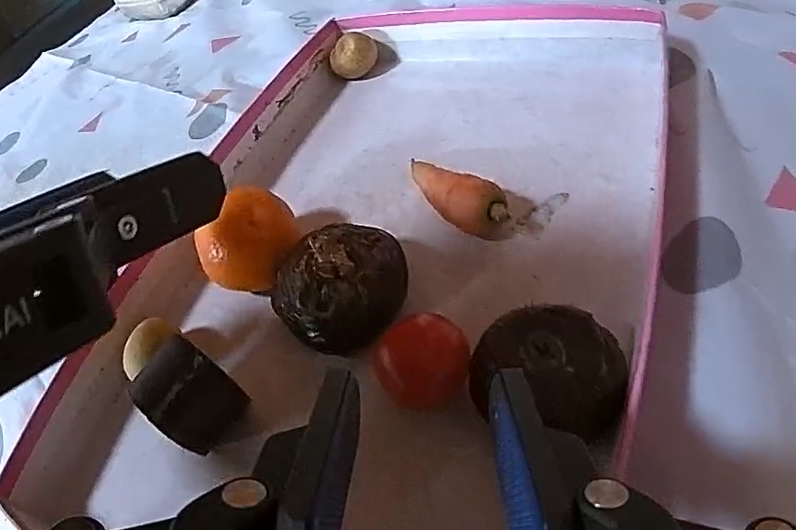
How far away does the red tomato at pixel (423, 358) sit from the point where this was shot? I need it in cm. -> 15.9
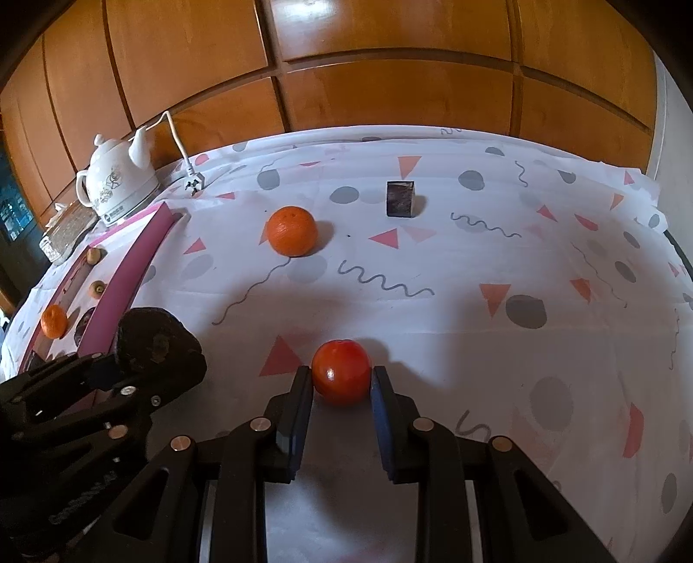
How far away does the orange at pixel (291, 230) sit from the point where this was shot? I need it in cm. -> 18.7
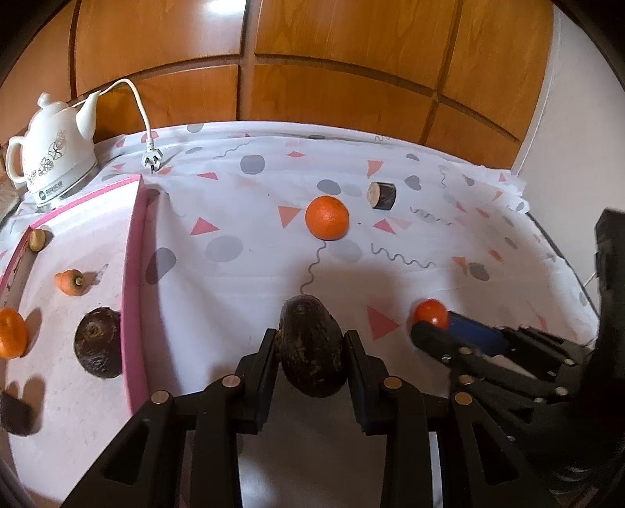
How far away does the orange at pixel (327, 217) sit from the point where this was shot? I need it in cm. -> 19.7
